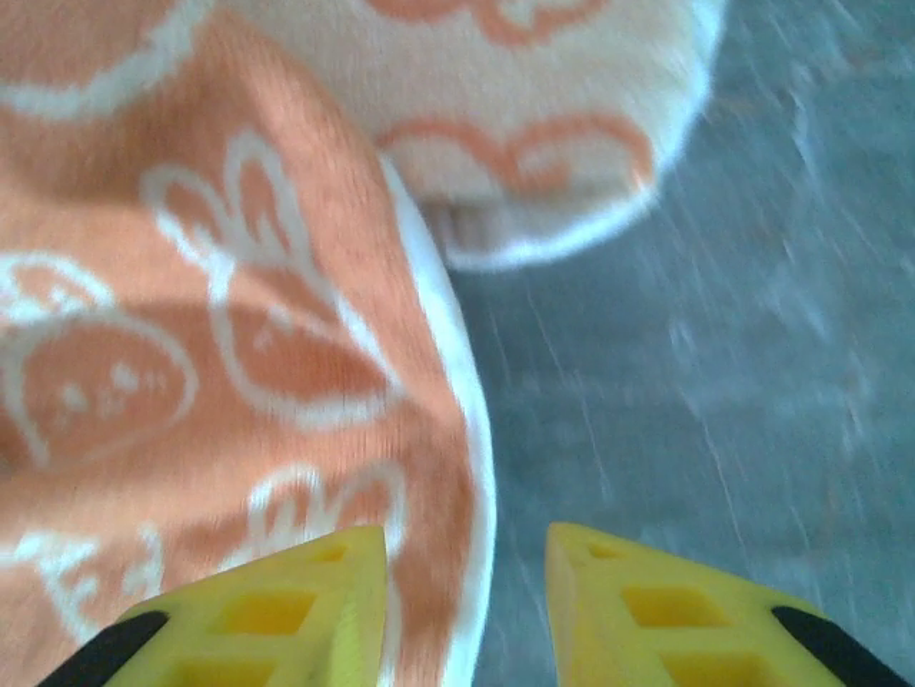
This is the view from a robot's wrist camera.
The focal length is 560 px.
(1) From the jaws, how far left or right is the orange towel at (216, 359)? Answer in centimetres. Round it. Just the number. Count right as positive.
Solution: -6
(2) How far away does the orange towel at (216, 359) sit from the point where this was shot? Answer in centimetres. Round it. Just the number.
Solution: 13
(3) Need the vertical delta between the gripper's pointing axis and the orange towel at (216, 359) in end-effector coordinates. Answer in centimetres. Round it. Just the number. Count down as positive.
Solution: -1
